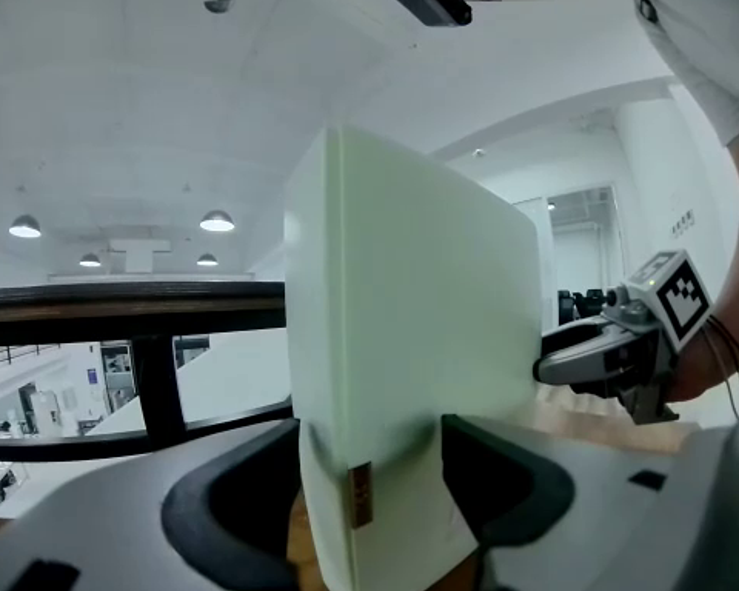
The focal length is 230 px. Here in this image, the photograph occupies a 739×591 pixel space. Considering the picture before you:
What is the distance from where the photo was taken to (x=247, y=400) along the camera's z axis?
1.508m

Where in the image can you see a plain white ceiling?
[99, 68]

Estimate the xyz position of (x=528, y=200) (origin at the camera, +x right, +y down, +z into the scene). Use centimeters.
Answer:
(220.2, -132.7, 277.9)

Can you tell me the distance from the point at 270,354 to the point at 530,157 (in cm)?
399.1

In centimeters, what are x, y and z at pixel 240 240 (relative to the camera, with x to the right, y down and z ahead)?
(-347.0, -151.8, 575.6)

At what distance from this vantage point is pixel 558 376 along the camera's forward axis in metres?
0.160

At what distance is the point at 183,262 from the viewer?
526.5 cm

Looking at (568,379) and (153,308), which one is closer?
(568,379)

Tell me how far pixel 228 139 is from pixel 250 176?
0.930 m

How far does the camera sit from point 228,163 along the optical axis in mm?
3235

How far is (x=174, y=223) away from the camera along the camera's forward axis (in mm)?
4516

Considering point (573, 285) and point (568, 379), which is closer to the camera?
point (568, 379)

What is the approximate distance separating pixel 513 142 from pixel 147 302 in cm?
405.4

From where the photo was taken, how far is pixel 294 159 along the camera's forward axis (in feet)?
11.375

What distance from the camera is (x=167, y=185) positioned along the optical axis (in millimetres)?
3250

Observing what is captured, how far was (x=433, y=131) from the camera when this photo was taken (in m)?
1.694

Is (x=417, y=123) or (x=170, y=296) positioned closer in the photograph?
(x=170, y=296)

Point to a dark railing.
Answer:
[53,313]

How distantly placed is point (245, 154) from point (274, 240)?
5.707 feet
